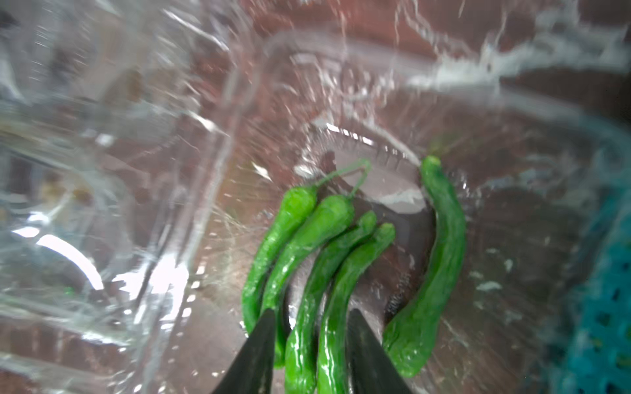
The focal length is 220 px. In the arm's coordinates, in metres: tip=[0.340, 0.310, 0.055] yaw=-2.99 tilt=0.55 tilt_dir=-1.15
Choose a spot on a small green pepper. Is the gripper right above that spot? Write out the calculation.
Small green pepper: pixel (331, 350)
Where the gripper would land: (318, 298)
Error right in the picture ≈ 0.008 m
Error up in the picture ≈ -0.020 m
Picture right, in the arm's axes = (cos(yaw), sin(yaw)) = (cos(-2.99), sin(-2.99)) = (-0.989, -0.151)
Picture up, in the arm's axes = (-sin(yaw), cos(yaw)) = (0.151, -0.989)
Move = error right × picture right + error up × picture up = 0.008 × (-0.989, -0.151) + (-0.020) × (0.151, -0.989) = (-0.011, 0.019) m
Target = tip + move = (0.340, 0.310) + (-0.011, 0.019) = (0.329, 0.329) m
Distance to move = √((-0.011)² + 0.019²) = 0.022 m
Lined up (within 0.02 m)? 0.022 ≥ 0.02, so no
